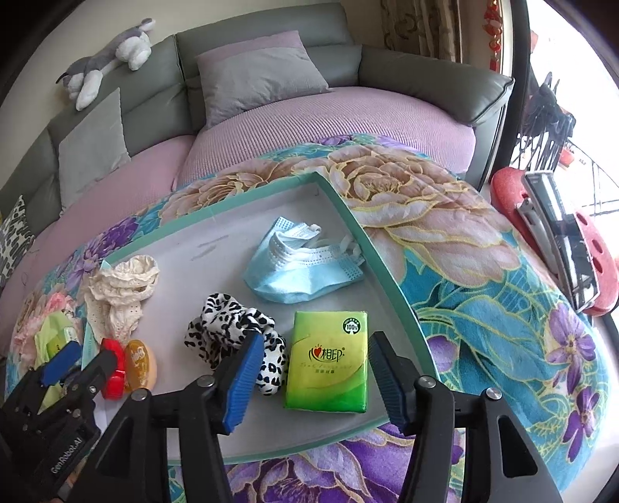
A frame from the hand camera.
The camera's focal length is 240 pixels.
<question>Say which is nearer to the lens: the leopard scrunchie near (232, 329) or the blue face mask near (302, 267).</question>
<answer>The leopard scrunchie</answer>
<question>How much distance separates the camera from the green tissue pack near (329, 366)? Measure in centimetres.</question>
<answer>12.9 centimetres</answer>
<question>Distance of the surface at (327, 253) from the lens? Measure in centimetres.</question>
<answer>18.9 centimetres</answer>
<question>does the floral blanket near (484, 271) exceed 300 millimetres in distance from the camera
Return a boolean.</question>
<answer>False</answer>
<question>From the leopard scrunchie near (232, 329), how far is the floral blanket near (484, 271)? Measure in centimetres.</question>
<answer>18.6 centimetres</answer>
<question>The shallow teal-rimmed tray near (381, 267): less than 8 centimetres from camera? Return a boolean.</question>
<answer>False</answer>
